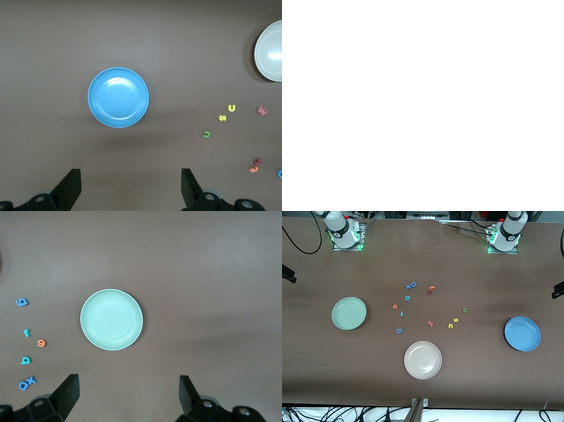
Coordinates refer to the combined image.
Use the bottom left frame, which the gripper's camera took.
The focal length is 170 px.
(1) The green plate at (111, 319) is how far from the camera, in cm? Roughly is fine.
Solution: 56 centimetres
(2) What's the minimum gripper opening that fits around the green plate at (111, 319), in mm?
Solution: 199 millimetres
